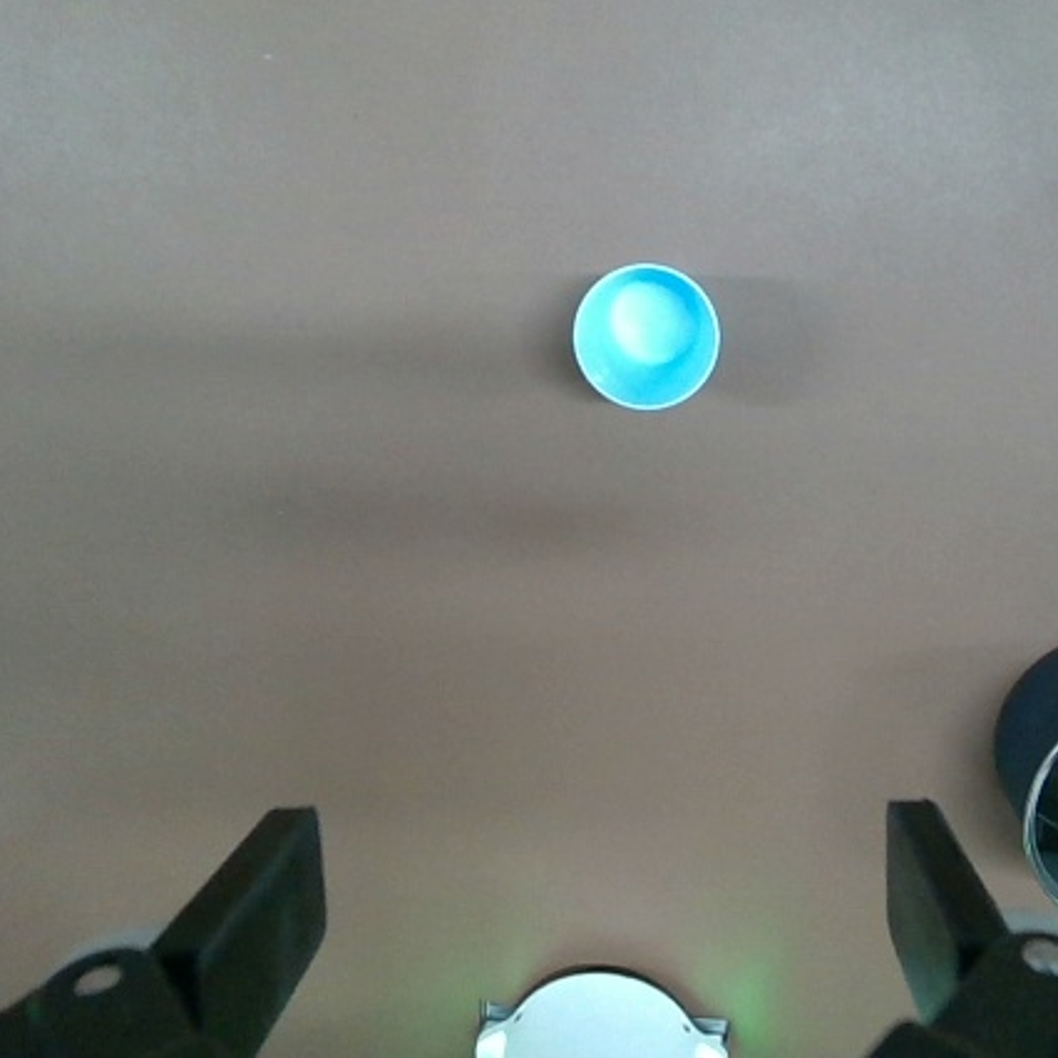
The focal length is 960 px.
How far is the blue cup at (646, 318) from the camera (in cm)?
53.3
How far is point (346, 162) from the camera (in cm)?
56.5
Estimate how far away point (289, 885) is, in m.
0.14
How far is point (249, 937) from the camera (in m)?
0.12
